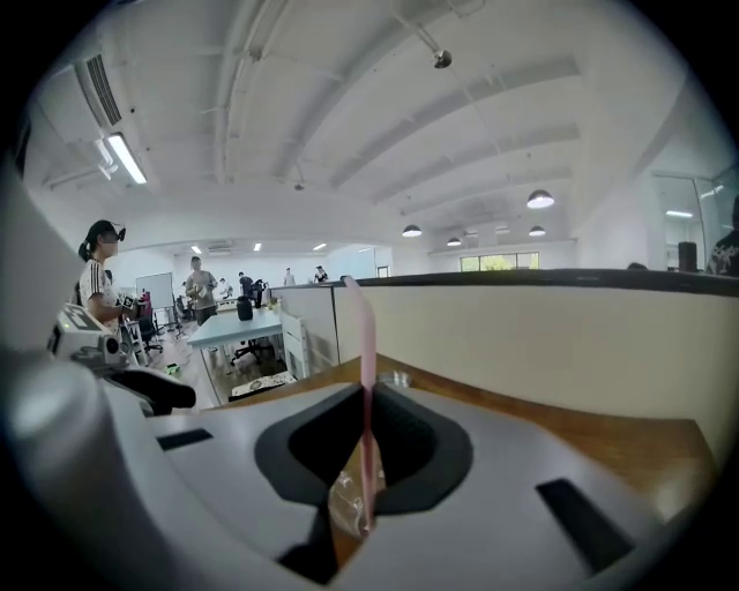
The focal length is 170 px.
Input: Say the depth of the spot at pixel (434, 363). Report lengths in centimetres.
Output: 47.1 centimetres
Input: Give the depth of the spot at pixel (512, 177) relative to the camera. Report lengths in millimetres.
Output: 2918 millimetres
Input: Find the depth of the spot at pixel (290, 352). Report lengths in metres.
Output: 1.059 metres
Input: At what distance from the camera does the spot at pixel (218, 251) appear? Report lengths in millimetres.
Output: 4088 millimetres
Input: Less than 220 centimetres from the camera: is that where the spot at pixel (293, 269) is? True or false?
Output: false
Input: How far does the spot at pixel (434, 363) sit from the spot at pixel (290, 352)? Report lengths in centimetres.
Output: 94.6 centimetres
